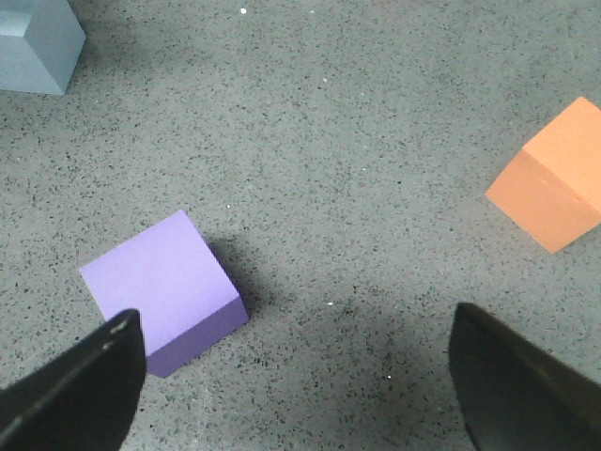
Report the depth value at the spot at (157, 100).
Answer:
Roughly 14.0 in.
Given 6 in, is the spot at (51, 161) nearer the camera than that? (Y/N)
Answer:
N.
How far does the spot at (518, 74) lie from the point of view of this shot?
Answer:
Roughly 14.7 in.
